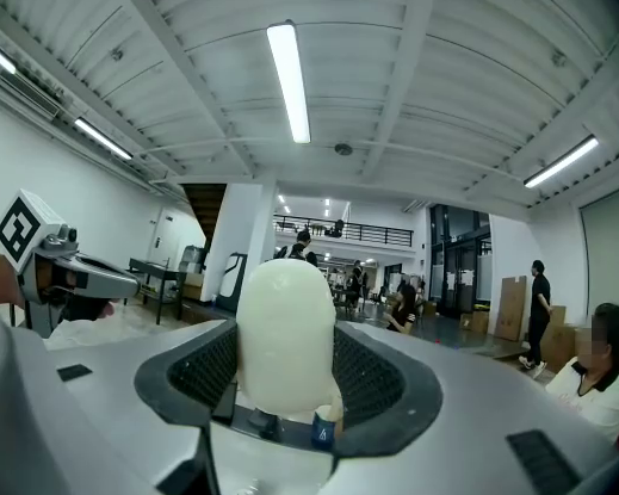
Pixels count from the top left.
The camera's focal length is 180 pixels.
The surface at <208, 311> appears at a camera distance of 103 in.
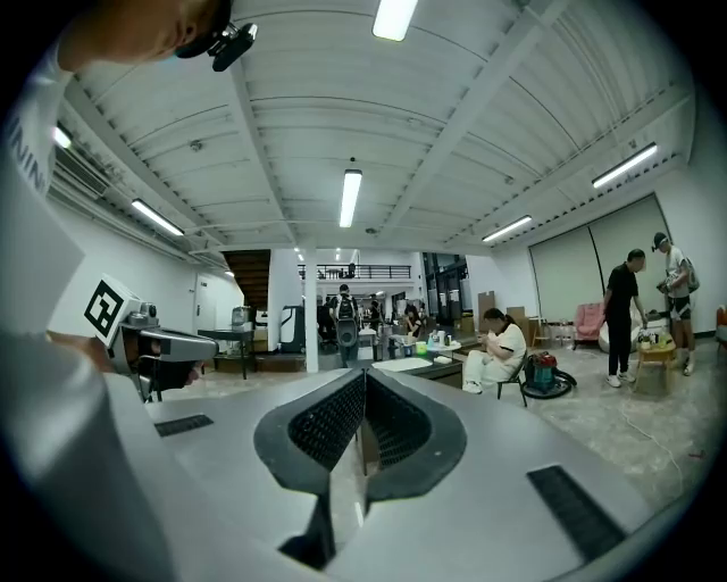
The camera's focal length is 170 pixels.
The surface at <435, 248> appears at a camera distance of 164 in.
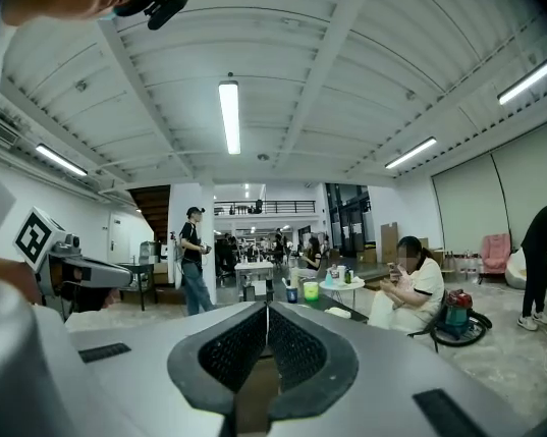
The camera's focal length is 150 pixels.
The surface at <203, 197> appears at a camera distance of 119 in.
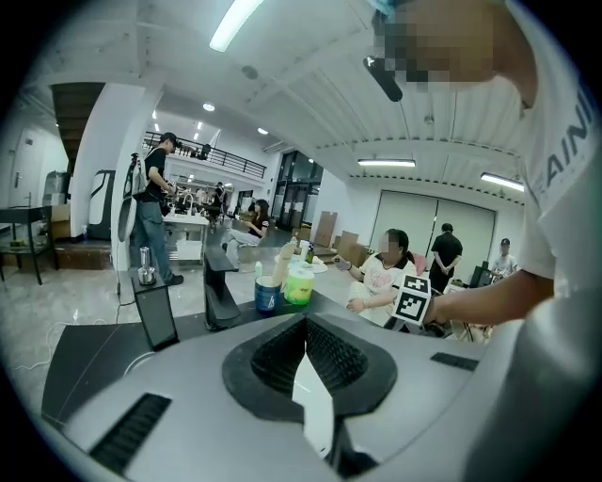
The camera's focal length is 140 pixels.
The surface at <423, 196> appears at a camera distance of 127 in.
